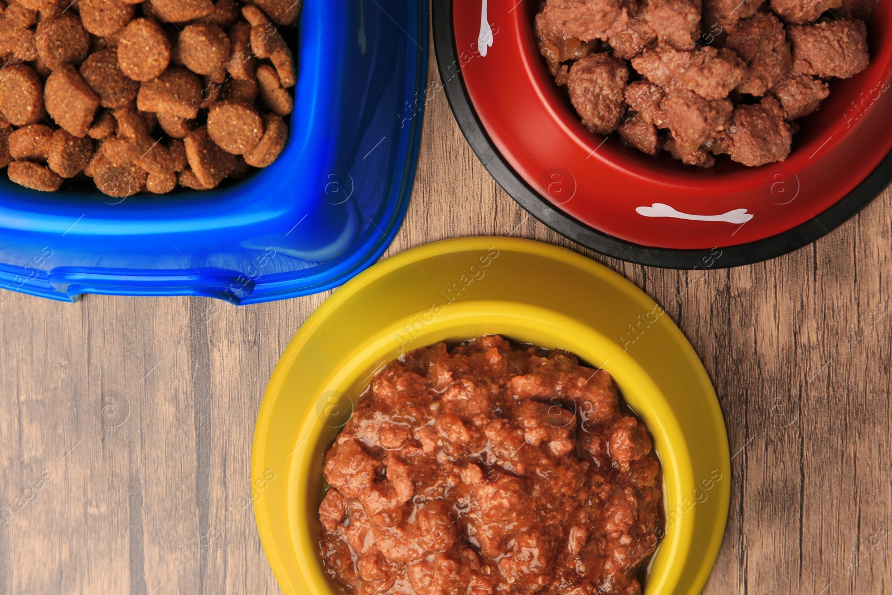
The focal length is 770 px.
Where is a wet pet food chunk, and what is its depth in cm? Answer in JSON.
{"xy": [599, 91], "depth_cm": 24.1}
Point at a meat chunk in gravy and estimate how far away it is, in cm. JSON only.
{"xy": [692, 69], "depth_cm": 23.0}
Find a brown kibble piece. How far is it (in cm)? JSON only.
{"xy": [71, 101], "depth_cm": 21.9}
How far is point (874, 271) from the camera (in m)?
0.301
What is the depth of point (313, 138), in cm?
22.2
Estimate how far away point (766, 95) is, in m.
0.248
